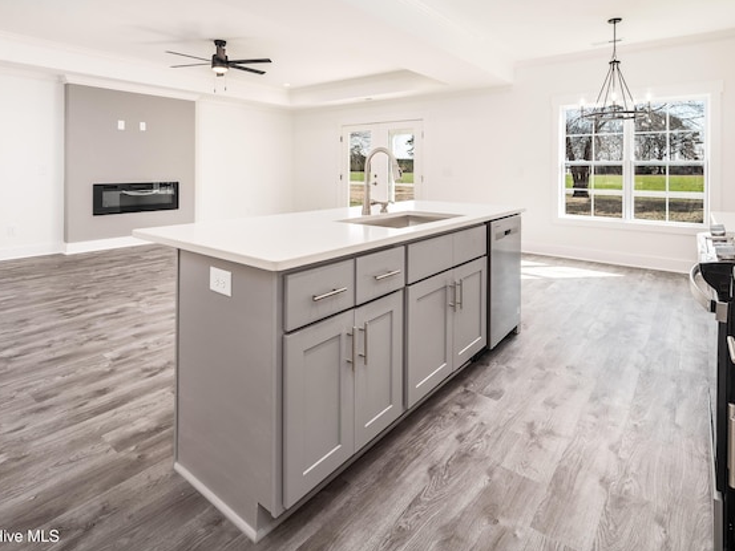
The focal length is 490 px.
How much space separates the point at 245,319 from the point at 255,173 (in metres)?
8.31

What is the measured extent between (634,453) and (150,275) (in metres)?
4.89

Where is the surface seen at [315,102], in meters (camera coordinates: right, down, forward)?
(-0.93, -3.08, 8.69)

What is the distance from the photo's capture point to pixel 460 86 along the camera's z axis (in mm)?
7052

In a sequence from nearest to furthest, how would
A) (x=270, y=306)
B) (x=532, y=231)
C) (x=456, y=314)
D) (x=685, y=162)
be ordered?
(x=270, y=306), (x=456, y=314), (x=685, y=162), (x=532, y=231)

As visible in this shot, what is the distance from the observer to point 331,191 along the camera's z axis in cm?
954

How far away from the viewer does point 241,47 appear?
6052 mm

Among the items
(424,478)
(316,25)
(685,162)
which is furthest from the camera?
(685,162)

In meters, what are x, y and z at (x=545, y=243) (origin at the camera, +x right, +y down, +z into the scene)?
(2.50, -0.45, 6.85)

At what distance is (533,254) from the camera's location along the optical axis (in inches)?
274

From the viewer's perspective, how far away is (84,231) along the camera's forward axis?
6.79 metres

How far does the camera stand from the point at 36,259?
246 inches

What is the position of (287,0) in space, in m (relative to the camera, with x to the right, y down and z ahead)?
(-0.59, -2.04, 3.62)

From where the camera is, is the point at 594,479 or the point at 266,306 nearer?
the point at 266,306

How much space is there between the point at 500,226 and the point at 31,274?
512 centimetres

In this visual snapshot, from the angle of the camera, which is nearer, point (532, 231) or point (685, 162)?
point (685, 162)

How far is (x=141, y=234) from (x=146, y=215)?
6.27 meters

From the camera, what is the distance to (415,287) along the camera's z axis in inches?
82.0

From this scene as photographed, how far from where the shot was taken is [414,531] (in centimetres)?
154

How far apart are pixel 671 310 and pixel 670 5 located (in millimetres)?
2847

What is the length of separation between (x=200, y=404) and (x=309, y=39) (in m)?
5.09

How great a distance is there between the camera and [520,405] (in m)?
2.42

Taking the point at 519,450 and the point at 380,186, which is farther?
the point at 380,186
